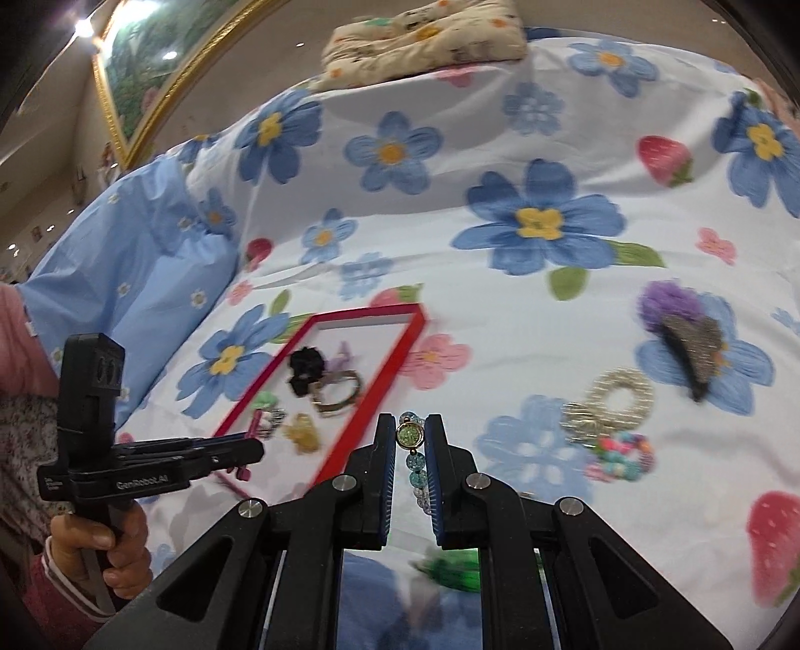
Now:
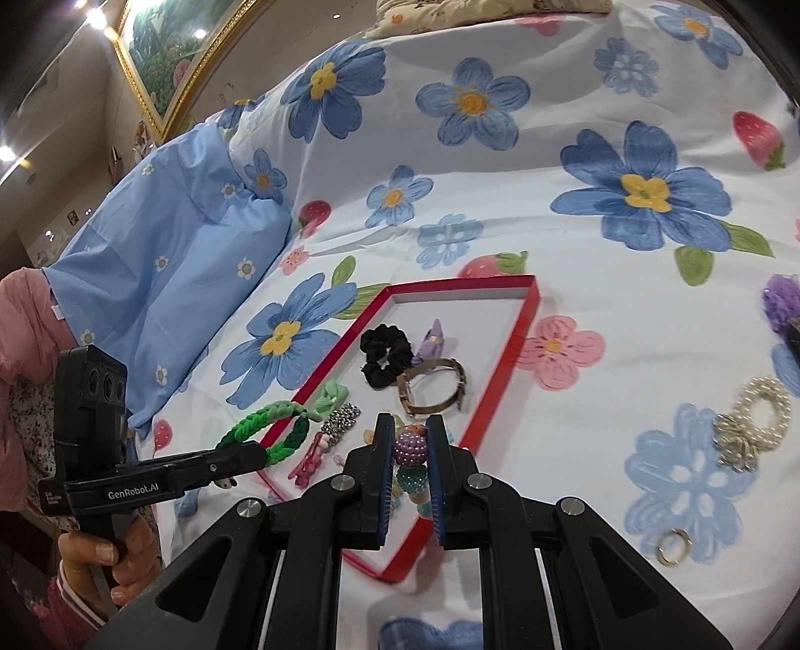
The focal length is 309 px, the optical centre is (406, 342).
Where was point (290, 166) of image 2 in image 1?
[239, 205]
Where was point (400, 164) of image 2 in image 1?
[331, 207]
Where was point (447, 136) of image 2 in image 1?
[369, 183]
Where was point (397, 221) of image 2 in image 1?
[326, 258]
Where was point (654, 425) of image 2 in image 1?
[504, 412]
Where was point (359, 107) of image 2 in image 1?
[298, 156]
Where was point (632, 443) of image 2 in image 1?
[483, 426]
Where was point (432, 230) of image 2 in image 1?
[352, 267]
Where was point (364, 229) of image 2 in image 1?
[298, 265]
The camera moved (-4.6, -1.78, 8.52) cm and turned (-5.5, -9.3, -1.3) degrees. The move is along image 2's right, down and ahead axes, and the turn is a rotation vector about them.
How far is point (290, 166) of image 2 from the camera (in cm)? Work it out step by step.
In image 1: (239, 205)
Lens distortion: too large to triangulate
Estimated depth ≈ 59.8 cm
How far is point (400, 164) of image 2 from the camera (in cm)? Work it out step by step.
In image 1: (331, 207)
Lens distortion: too large to triangulate
Estimated depth ≈ 49.7 cm
